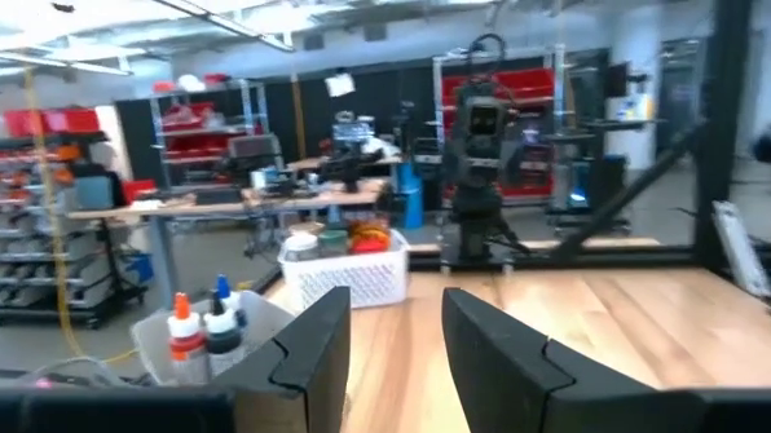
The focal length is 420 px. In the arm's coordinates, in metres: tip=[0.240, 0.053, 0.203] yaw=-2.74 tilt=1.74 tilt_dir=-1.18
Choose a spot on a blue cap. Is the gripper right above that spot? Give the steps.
Blue cap: pixel (223, 288)
Spot straight below the gripper: below the picture
Error right in the picture ≈ -0.166 m
Error up in the picture ≈ 0.329 m
Picture right, in the arm's axes = (cos(yaw), sin(yaw)) = (cos(-2.74), sin(-2.74)) = (-0.920, -0.391)
Picture up, in the arm's axes = (-sin(yaw), cos(yaw)) = (0.391, -0.920)
Move = error right * picture right + error up * picture up = -0.166 * (-0.920, -0.391) + 0.329 * (0.391, -0.920) = (0.281, -0.238) m
New position = tip + move = (0.240, 0.053) + (0.281, -0.238) = (0.521, -0.185) m
Length of the move = sqrt(0.281^2 + (-0.238)^2) = 0.368 m
Lined up (within 0.02 m)? 0.368 >= 0.02, so no
